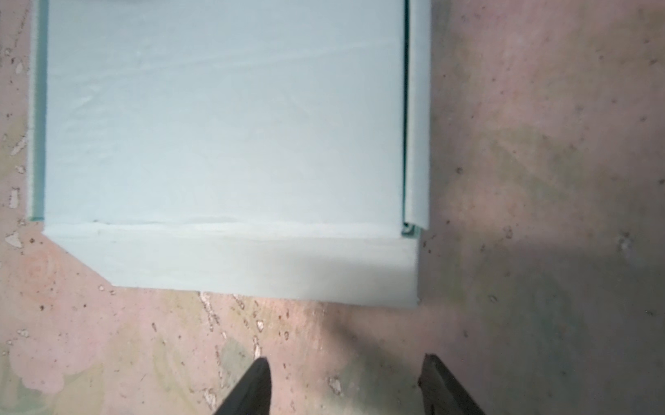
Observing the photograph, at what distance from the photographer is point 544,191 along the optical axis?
10.0 cm

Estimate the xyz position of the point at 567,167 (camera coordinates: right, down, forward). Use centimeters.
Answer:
(8.6, -1.4, 9.9)

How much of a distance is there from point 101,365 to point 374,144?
0.193 metres

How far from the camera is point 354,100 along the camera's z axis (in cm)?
7.9

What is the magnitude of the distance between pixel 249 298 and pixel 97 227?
0.065m

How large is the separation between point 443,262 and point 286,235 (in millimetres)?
65

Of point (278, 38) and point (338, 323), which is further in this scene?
point (338, 323)

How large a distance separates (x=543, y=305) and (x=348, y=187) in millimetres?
86

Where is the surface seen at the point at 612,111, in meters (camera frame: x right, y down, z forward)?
(0.100, -0.032, 0.095)

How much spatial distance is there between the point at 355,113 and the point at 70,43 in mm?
116

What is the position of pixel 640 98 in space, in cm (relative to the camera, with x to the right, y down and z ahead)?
(10.7, -3.6, 9.3)

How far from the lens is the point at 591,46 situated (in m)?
0.098

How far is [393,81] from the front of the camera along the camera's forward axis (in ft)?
0.249

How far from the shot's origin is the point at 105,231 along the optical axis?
0.342 feet

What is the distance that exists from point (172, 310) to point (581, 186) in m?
0.189

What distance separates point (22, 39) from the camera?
18.5 centimetres

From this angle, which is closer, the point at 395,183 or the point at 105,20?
the point at 395,183

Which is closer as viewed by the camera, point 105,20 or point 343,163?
point 343,163

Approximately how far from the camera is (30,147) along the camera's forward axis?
114 millimetres

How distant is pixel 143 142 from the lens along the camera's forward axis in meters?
0.100

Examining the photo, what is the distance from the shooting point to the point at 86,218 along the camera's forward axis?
106 millimetres
